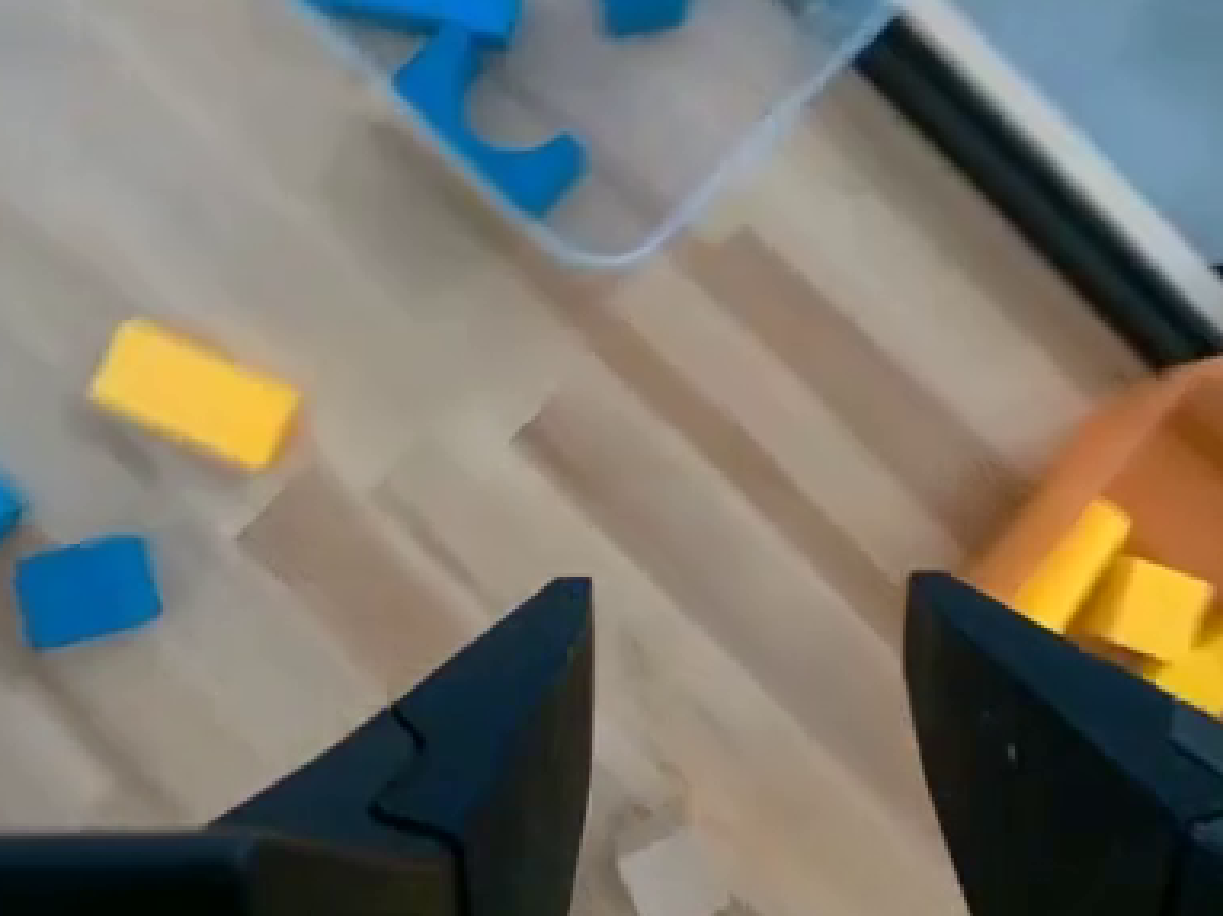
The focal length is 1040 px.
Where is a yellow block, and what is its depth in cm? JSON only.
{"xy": [171, 385], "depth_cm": 34.7}
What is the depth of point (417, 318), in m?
0.369
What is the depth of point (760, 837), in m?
0.370
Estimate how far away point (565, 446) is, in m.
0.371
